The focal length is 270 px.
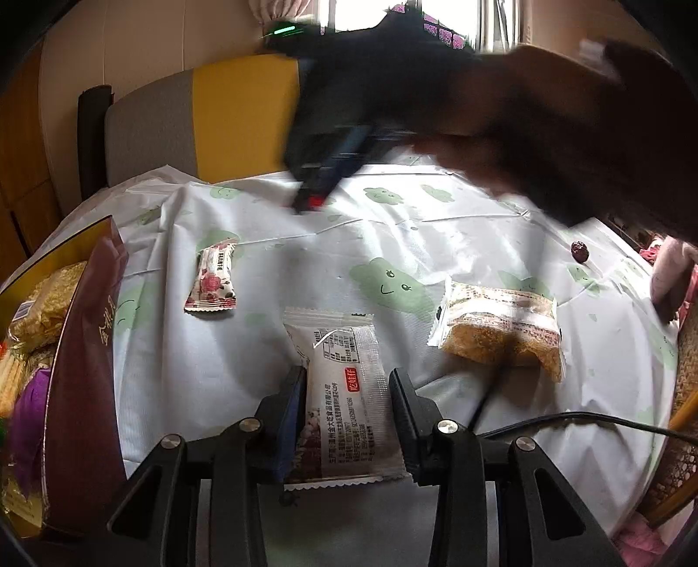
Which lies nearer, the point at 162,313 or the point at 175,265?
the point at 162,313

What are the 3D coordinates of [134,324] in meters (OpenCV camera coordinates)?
(-0.153, 0.015, 0.147)

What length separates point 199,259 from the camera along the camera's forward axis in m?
0.192

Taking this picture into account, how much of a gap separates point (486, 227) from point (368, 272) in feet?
0.618

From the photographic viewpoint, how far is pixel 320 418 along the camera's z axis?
97 mm

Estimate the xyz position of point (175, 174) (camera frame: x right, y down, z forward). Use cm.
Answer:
(-51.1, -38.6, 60.5)

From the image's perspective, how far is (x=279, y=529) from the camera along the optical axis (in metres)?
0.073

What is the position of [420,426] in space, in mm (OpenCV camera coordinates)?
(23, 39, 77)

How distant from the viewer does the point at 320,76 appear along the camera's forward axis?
0.094 m

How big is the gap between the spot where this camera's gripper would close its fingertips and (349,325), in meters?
0.026

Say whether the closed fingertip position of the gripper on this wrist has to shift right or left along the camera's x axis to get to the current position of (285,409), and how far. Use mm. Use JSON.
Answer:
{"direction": "left", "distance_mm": 20}

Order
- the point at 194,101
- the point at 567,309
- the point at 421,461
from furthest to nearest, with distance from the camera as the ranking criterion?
the point at 194,101
the point at 567,309
the point at 421,461

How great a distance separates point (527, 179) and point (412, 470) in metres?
0.123

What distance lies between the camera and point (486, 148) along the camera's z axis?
96mm

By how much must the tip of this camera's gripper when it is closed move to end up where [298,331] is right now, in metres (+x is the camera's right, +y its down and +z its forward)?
(-0.024, -0.021, 0.002)

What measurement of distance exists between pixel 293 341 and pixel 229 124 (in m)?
0.903

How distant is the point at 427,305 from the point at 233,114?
913mm

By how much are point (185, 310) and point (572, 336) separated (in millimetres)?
278

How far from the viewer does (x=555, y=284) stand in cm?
20.4

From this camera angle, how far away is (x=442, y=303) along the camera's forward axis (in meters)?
0.165

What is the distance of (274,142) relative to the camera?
769 millimetres

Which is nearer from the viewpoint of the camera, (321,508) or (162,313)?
(321,508)

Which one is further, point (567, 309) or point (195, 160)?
point (195, 160)

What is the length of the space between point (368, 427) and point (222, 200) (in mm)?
304

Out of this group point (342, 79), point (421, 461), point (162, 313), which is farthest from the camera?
point (162, 313)

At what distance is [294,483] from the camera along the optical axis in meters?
0.083

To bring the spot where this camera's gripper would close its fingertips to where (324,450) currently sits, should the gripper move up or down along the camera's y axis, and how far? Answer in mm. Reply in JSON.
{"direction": "down", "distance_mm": 20}
